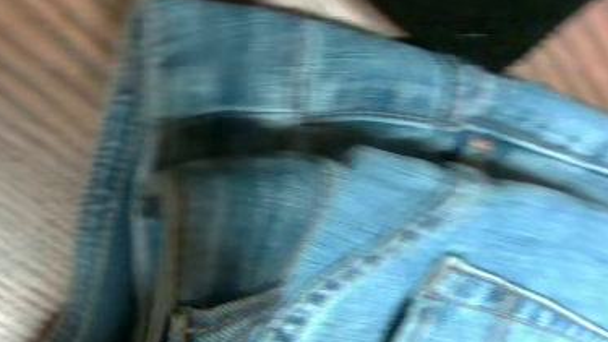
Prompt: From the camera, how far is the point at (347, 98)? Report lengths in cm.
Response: ~15.0cm

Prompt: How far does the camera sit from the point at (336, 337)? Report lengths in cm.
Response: ~17.2cm

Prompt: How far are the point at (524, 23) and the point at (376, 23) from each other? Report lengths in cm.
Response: ~4.1cm

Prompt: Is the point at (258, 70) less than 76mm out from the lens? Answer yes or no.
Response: No

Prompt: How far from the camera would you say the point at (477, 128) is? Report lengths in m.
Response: ~0.168m

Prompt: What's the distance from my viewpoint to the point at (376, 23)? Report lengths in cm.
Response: ~15.5cm

